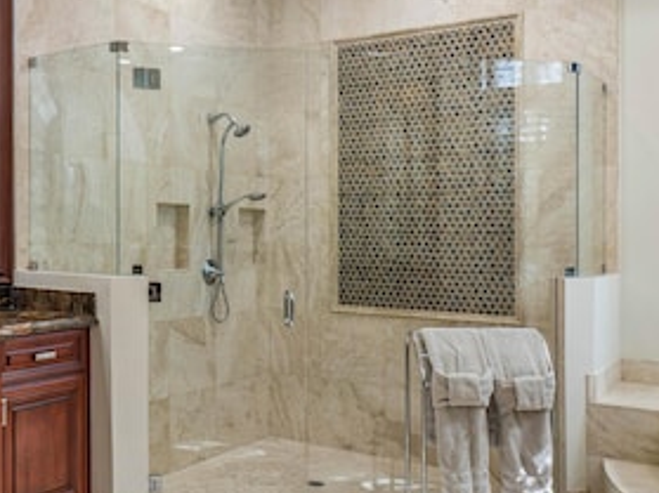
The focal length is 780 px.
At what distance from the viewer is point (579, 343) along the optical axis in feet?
11.8

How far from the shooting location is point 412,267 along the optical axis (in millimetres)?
4087

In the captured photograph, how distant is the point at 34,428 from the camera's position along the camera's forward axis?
2.77 m

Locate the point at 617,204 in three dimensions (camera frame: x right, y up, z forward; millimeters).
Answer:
(1365, 203, 4006)

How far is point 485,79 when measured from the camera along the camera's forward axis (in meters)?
3.94

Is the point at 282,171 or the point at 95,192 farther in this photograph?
the point at 282,171

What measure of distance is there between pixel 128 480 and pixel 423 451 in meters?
1.20

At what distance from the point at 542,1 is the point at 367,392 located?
2146 millimetres

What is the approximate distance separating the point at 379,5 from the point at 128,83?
1742 mm

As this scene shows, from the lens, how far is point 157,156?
133 inches

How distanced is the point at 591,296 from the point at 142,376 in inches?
79.6

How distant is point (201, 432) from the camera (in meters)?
3.52

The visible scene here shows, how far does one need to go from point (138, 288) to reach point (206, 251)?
53 cm

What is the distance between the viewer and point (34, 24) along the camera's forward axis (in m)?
3.20

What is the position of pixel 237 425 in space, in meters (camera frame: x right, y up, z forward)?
(-0.45, -0.86, 3.67)

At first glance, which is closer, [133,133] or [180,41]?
[133,133]

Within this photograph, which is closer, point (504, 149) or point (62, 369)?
point (62, 369)

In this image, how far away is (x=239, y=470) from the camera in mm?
3585

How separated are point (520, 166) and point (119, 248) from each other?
1.94 meters

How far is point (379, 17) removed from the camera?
4429 millimetres

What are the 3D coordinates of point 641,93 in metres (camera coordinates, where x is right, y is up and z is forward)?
(1.45, 0.73, 3.95)
